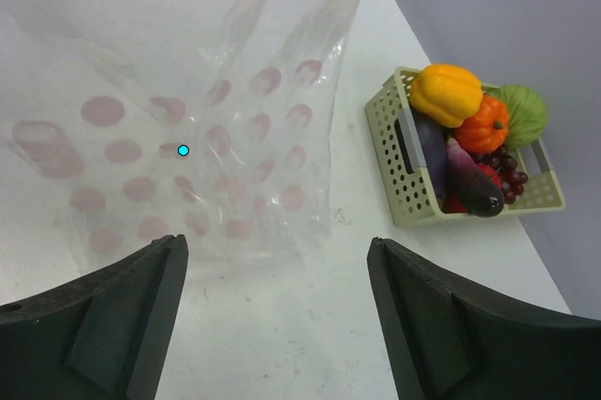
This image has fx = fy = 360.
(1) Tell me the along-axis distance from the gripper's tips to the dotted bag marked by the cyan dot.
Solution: Approximately 0.216 metres.
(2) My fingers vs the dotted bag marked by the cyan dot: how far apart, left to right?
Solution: Estimate: 0.107 metres left.
